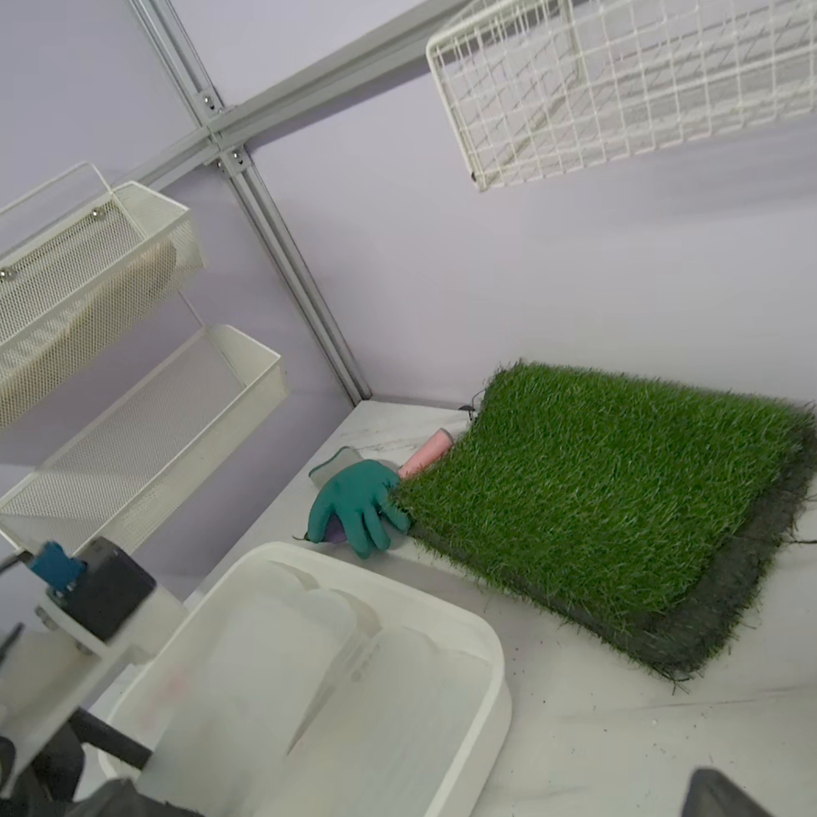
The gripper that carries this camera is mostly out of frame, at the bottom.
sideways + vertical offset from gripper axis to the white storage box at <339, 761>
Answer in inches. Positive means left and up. (+2.2, -11.9)
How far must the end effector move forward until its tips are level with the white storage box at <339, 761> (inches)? 9.8
